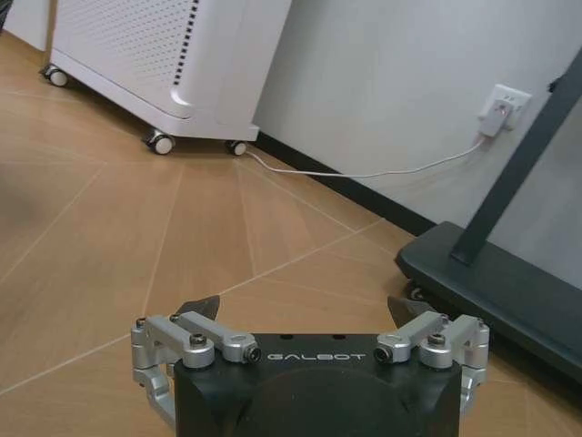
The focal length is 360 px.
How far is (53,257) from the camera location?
0.42m

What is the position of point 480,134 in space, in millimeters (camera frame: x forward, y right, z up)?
(896, 492, 221)

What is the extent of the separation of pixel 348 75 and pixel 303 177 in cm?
33.3

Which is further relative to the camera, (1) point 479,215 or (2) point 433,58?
(2) point 433,58

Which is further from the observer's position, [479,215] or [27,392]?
[479,215]

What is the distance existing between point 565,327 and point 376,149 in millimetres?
637

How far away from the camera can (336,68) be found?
1076 millimetres

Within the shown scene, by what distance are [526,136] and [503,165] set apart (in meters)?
0.28

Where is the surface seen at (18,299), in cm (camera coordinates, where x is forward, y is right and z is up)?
(34.8, -26.4, -7.7)

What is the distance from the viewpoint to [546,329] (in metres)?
0.54

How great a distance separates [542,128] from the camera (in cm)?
60.7

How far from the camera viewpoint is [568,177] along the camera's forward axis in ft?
2.68

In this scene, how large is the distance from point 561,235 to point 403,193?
1.262 ft

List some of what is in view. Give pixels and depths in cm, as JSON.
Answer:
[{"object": "outlet", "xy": [516, 100], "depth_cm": 84.1}, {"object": "floor", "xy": [182, 236], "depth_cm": 56.6}]

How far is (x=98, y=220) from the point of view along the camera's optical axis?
0.52m

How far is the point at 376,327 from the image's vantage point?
0.54 m

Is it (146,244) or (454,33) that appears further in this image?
(454,33)

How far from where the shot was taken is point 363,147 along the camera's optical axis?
1.07 metres
